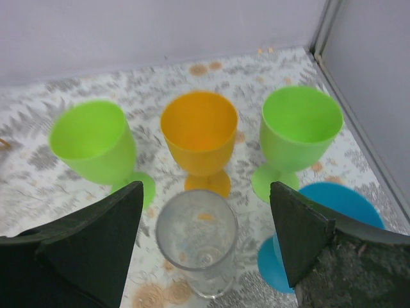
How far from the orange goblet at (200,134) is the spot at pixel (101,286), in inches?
About 10 in
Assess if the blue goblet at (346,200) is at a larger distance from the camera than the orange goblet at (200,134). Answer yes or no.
No
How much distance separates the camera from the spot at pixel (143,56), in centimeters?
About 57 cm
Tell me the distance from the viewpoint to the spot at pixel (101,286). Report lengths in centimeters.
About 9 cm
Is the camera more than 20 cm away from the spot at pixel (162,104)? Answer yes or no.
Yes
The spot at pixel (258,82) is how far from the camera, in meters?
About 0.53 m
